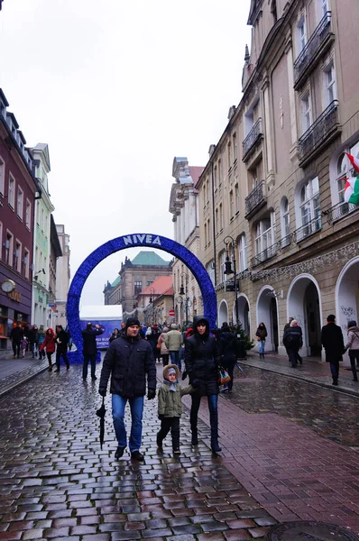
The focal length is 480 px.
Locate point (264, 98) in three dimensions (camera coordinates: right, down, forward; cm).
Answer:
(467, -941, 2638)

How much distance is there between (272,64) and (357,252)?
13.6 m

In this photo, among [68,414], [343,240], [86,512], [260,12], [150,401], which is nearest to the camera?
[86,512]

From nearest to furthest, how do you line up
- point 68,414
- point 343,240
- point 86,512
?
1. point 86,512
2. point 68,414
3. point 343,240

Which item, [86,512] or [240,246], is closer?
[86,512]

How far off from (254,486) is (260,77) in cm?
2613

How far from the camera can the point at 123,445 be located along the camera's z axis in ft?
19.8

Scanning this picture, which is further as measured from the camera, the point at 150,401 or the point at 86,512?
the point at 150,401

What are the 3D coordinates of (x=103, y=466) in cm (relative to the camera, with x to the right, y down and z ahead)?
(-90, 231, 566)

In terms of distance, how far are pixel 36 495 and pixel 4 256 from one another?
905 inches

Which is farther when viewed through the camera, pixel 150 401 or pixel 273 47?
pixel 273 47

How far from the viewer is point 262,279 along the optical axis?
26.7m

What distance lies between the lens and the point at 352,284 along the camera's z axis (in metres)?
17.5

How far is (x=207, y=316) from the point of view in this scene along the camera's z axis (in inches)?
939

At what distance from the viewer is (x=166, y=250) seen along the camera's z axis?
2519 centimetres

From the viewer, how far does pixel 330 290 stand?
18219 mm

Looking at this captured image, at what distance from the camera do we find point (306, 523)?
386cm

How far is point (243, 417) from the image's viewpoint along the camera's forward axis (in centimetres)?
859

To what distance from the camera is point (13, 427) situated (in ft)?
26.0

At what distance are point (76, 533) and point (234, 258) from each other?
2814 cm

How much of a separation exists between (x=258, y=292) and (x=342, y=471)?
889 inches

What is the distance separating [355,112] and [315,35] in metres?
5.16

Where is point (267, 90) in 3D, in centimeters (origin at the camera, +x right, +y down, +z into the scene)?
(475, -972, 2600)
